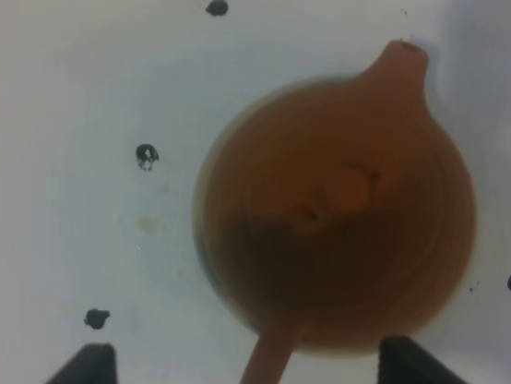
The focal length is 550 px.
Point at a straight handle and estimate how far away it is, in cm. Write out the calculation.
Location: (266, 370)
Edges: (249, 359), (282, 374)
Apparent span = √((282 − 249)² + (374 − 359)²) = 36 px
Real span ≈ 1.1 cm
Depth = focal length × real span ÷ apparent span = 550 × 1.1 ÷ 36 = 16.8 cm
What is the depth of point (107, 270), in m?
0.235
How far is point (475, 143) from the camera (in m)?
0.224
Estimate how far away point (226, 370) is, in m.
0.226
